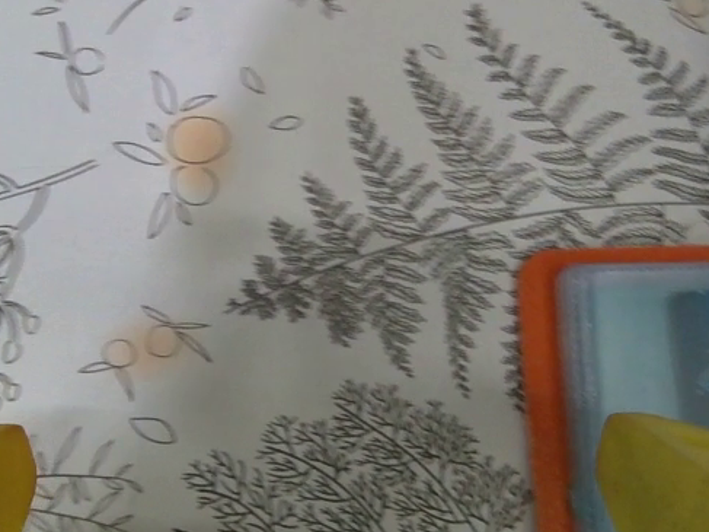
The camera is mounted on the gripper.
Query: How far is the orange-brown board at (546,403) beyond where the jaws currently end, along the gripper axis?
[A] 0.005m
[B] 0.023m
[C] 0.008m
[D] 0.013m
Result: B
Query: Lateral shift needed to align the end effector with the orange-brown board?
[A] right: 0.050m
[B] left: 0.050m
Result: A
